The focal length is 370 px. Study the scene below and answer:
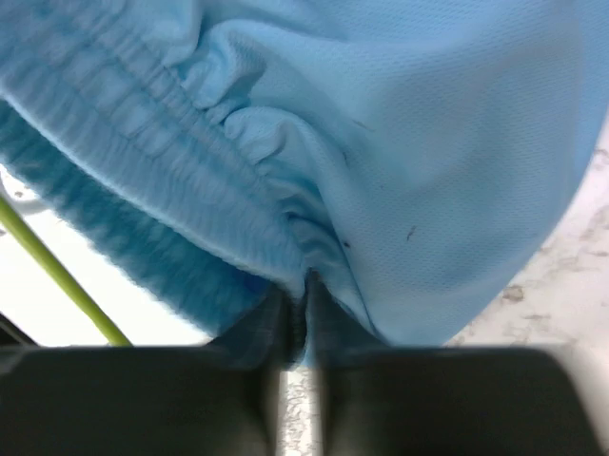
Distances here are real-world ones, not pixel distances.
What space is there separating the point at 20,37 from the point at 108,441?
114mm

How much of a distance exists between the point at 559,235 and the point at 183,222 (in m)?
0.173

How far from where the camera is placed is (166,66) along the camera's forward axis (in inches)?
4.94

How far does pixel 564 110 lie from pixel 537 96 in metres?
0.015

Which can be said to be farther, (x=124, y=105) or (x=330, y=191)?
(x=330, y=191)

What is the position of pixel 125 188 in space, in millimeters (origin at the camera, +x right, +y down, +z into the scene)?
(-53, -12, 110)

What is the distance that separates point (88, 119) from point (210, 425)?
10.4cm

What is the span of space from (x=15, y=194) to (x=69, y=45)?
9.7 centimetres

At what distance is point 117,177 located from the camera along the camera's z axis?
109 millimetres

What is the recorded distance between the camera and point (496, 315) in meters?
0.195

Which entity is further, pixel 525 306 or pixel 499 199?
pixel 525 306

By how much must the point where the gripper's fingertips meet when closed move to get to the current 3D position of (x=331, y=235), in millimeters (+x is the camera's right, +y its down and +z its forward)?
(14, -18, 1)

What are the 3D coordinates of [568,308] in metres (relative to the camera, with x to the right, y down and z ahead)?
(0.140, 0.042, 0.193)

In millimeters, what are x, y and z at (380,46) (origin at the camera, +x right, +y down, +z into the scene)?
(24, -57, 115)

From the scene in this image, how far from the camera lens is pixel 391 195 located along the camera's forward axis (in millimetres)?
139

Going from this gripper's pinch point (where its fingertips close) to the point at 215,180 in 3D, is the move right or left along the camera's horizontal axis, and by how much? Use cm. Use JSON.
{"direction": "left", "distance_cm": 2.8}

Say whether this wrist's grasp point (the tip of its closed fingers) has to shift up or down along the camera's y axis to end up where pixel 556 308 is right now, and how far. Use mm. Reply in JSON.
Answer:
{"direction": "down", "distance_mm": 21}

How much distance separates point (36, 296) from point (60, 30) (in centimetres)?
14.2

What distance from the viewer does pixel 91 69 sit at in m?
0.110

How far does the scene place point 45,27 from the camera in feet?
0.340

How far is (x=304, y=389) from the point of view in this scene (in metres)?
0.213

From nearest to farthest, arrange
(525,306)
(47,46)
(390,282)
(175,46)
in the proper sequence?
(47,46) < (175,46) < (390,282) < (525,306)

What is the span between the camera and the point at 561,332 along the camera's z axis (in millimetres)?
199

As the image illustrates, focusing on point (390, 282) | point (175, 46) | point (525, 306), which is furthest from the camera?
point (525, 306)

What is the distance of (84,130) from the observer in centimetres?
10.6

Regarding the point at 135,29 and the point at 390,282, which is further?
the point at 390,282

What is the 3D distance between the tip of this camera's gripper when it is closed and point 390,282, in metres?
0.037
